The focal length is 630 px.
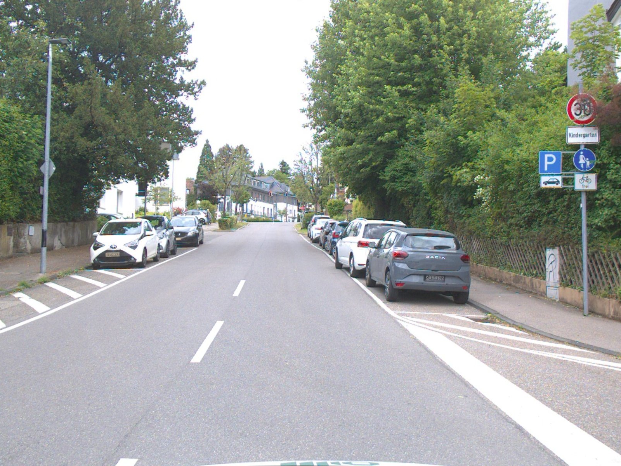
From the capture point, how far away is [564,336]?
975cm

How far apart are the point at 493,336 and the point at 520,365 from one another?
2085 mm

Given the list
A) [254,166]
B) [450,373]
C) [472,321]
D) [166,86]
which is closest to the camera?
[450,373]

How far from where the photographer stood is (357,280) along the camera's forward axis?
17.1 m

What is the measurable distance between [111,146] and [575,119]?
52.7 ft

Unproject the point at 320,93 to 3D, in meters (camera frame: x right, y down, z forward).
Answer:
(0.53, -6.81, 31.97)

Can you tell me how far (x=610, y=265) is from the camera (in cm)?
1192

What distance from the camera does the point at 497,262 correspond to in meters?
17.7

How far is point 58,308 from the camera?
37.5 ft

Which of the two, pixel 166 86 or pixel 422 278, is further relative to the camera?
pixel 166 86

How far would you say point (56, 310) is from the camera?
434 inches

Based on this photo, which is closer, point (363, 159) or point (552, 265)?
point (552, 265)

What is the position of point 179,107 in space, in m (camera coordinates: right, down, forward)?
(-6.12, -5.61, 29.20)

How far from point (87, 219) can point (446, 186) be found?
1636 centimetres

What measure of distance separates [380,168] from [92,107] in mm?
15837

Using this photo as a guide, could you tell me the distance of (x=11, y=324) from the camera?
9.83 metres

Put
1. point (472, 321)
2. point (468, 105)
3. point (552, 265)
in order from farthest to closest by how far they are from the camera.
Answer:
point (468, 105)
point (552, 265)
point (472, 321)

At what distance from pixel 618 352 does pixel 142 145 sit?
17889 mm

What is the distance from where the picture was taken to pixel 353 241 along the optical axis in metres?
18.5

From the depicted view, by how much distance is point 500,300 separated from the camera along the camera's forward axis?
527 inches

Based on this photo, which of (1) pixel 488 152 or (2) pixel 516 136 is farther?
(1) pixel 488 152

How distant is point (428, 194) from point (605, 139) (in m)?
13.5

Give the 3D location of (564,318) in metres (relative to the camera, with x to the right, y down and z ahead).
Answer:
(4.54, 1.45, 11.31)
